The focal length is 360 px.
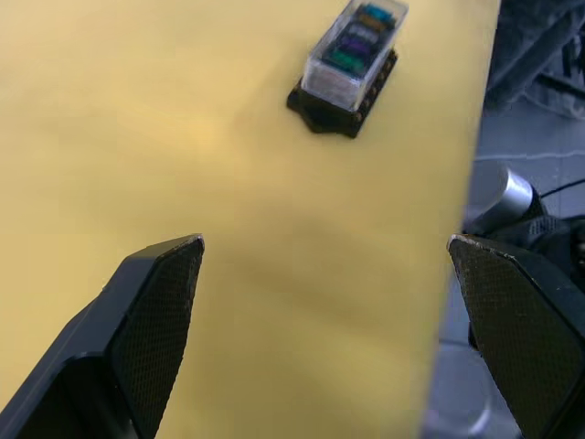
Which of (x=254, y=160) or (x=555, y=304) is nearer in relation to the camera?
(x=555, y=304)

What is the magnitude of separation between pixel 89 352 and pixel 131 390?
0.037ft

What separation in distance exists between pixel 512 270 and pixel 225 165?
6.01 inches

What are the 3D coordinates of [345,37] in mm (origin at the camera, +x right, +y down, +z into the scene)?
(30, -101, 205)

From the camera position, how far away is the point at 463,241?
0.10m

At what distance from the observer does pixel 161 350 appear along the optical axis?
73mm

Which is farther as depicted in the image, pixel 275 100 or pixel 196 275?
pixel 275 100

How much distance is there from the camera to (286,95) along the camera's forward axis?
22.5 cm

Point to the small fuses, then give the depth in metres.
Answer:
(357, 37), 0.207 metres

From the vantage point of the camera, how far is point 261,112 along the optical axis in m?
0.22

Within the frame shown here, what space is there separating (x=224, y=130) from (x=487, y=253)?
6.34 inches

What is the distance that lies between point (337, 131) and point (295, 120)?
2.7 centimetres

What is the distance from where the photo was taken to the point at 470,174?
0.820 feet

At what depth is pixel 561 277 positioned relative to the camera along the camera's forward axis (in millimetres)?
71

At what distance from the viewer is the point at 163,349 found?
7.4cm

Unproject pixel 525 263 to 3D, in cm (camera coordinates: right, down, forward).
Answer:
(4.9, 1.0, 7.5)

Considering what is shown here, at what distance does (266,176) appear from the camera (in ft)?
0.65

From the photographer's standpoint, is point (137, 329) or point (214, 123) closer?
point (137, 329)
